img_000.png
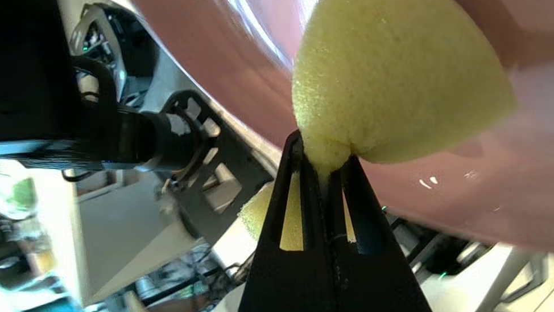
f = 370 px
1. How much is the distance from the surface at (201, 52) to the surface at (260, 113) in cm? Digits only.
4.0
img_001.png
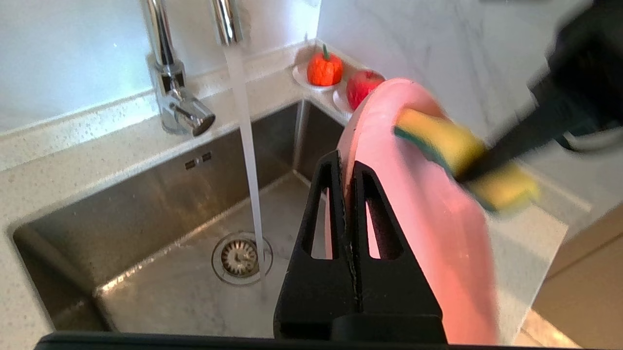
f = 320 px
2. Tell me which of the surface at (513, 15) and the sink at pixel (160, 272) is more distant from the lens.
sink at pixel (160, 272)
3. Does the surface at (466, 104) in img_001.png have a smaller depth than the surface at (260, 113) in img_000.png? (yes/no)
No
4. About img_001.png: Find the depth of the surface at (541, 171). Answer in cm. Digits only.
50.2
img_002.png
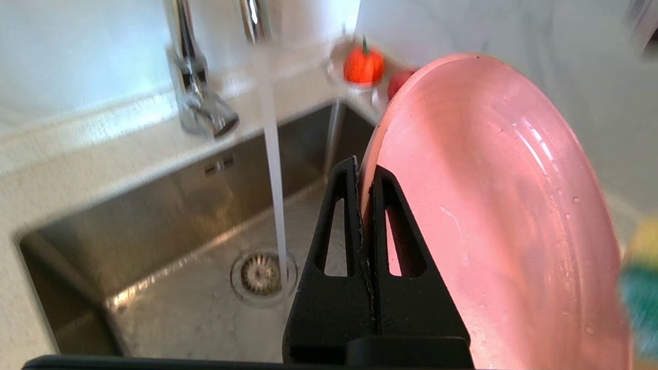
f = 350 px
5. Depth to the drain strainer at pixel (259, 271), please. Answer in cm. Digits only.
66.0
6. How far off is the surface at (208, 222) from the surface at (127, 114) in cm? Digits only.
22.5
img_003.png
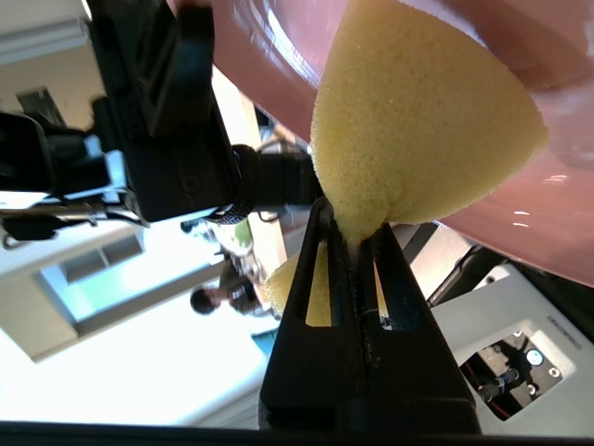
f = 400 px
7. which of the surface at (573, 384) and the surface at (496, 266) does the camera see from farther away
surface at (496, 266)
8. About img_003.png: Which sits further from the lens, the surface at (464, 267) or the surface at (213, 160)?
surface at (464, 267)
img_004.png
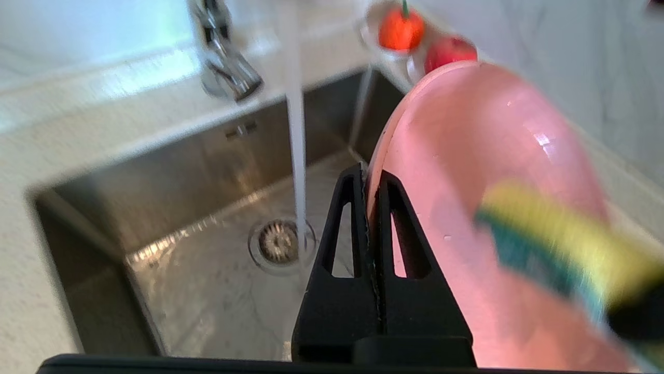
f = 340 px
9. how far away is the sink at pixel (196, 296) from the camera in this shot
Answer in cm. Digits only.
56.8
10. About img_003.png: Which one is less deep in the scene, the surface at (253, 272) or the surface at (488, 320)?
surface at (488, 320)
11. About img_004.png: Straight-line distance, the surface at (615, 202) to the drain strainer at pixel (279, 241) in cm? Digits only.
52.4
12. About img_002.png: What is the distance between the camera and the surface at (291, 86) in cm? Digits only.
64.5
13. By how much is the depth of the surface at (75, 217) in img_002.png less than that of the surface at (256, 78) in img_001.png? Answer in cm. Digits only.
23.0
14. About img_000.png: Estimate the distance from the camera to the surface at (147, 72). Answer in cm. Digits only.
271.4
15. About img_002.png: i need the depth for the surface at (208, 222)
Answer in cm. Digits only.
62.7
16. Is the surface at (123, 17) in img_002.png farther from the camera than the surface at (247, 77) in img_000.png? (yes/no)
Yes
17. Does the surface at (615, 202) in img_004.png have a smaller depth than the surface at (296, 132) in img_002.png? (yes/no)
Yes
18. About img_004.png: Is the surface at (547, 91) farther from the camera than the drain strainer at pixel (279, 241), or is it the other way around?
drain strainer at pixel (279, 241)
